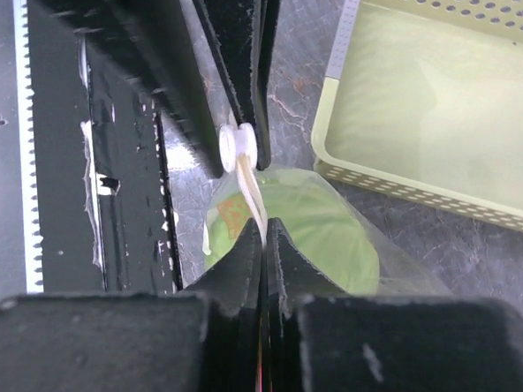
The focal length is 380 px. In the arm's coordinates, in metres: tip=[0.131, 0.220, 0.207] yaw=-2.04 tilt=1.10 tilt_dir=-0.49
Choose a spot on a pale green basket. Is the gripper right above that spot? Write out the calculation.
Pale green basket: pixel (481, 118)
Going straight down, the gripper lands at: (259, 246)
Gap right in the image ≈ 0.215 m
Gap up in the image ≈ 0.122 m
Image right, in the arm's axes = (cos(yaw), sin(yaw)) = (cos(-2.04), sin(-2.04)) = (-0.452, -0.892)
Image up, in the arm's axes = (-sin(yaw), cos(yaw)) = (0.892, -0.452)
Move = gap right * image right + gap up * image up = 0.215 * (-0.452, -0.892) + 0.122 * (0.892, -0.452) = (0.012, -0.247) m
Goal = tip + move = (0.131, 0.220) + (0.012, -0.247) = (0.143, -0.027) m
Length of the move = sqrt(0.012^2 + (-0.247)^2) = 0.247 m
Lined up (within 0.02 m)? 0.247 >= 0.02, so no
